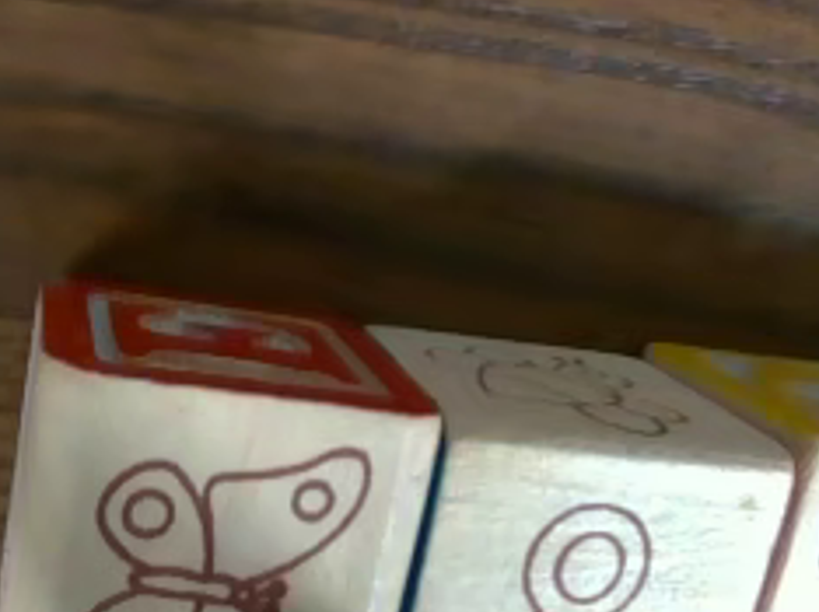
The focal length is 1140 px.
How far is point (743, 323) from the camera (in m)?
0.12
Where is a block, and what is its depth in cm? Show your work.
Pixel: (229, 421)
Endpoints: (11, 506), (405, 566)
Apparent size = √((405 - 11)² + (566 - 506)²) = 399 px
Physical size ≈ 2.9 cm
Depth = focal length · physical size / apparent size = 1140 · 2.9 / 399 = 8.3 cm
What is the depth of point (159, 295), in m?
0.11
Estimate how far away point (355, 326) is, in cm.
10.8
